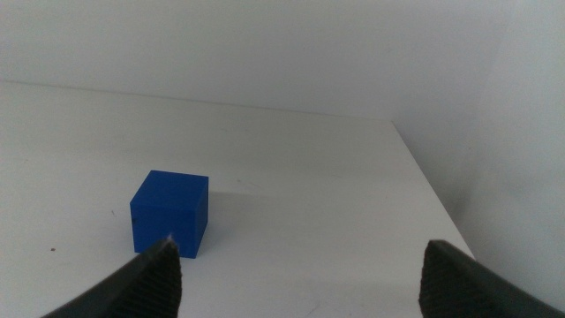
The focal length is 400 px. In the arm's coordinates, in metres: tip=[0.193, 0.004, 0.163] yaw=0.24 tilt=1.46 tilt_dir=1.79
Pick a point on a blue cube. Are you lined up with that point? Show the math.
Blue cube: at (169, 201)
Spot straight below the gripper: below the picture
Offset right in the picture ≈ -0.084 m
Offset up in the picture ≈ 0.177 m
Picture right, in the arm's axes = (cos(yaw), sin(yaw)) = (cos(0.24), sin(0.24)) = (0.971, 0.238)
Picture up, in the arm's axes = (-sin(yaw), cos(yaw)) = (-0.238, 0.971)
Move = offset right × picture right + offset up × picture up = -0.084 × (0.971, 0.238) + 0.177 × (-0.238, 0.971) = (-0.124, 0.152) m
Goal = tip + move = (0.193, 0.004) + (-0.124, 0.152) = (0.069, 0.156) m
Length of the move = √((-0.124)² + 0.152²) = 0.196 m
Lined up (within 0.02 m)? 0.196 ≥ 0.02, so no
